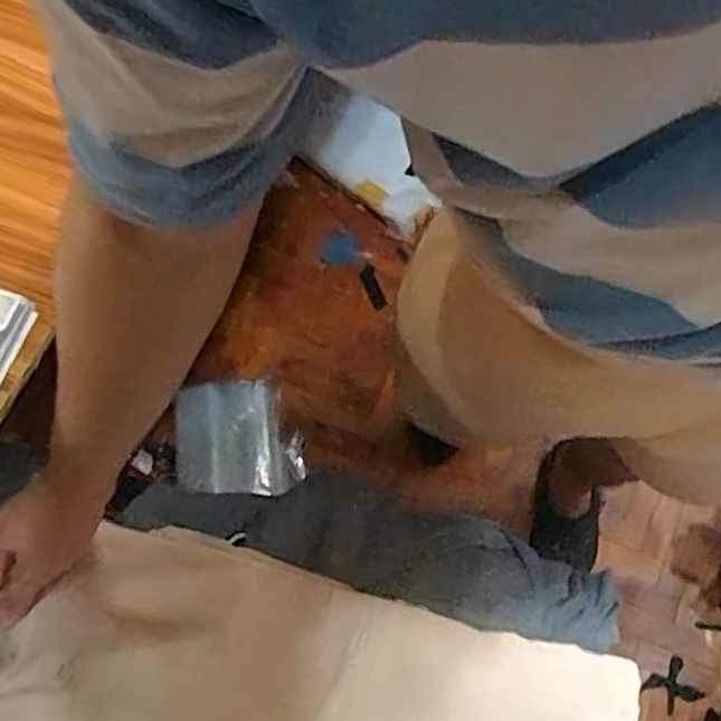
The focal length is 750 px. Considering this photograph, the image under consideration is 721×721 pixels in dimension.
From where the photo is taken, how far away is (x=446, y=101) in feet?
0.956

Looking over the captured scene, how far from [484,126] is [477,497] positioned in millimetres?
1054

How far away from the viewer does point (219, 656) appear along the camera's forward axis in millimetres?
665

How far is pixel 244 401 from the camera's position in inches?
53.86

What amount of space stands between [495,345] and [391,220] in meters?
0.918

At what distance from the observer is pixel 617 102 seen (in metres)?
0.275

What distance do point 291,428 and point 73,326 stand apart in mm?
892

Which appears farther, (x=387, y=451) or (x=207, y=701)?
(x=387, y=451)

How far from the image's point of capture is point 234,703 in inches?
25.27

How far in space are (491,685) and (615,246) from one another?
0.452 meters

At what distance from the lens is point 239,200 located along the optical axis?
39.2cm

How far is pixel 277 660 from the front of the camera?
2.185 ft

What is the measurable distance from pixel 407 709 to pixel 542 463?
73.4cm

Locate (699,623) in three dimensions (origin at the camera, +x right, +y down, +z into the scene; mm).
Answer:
(562, 435, 1146)

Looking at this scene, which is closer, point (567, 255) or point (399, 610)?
point (567, 255)

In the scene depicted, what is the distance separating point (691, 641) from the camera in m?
1.148

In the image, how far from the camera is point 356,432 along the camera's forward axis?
4.412 ft

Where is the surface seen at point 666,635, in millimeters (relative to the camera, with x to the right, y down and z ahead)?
(515, 461, 1164)

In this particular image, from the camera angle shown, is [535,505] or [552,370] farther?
[535,505]

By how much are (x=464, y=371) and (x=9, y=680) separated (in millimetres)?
454

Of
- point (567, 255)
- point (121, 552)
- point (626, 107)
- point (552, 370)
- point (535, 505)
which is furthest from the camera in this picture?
point (535, 505)

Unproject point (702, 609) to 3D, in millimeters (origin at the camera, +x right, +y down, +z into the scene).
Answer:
(572, 416, 1156)

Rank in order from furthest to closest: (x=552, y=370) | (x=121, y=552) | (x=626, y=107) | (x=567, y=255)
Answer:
(x=121, y=552)
(x=552, y=370)
(x=567, y=255)
(x=626, y=107)
